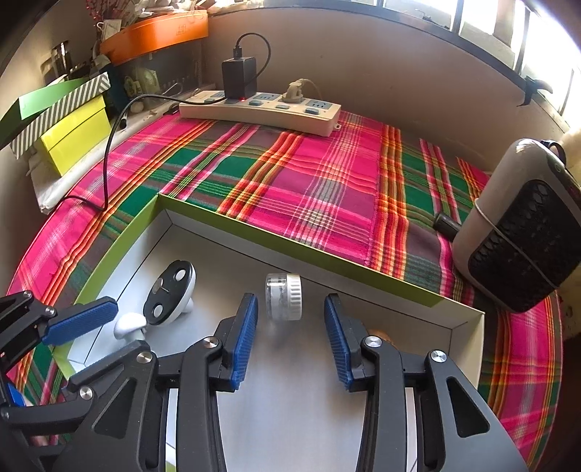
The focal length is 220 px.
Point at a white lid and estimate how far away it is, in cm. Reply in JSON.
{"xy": [294, 296], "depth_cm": 11.0}
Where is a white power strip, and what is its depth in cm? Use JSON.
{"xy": [261, 111], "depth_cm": 25.7}
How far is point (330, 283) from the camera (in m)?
0.14
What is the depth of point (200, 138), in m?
0.26
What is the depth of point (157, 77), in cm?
30.9
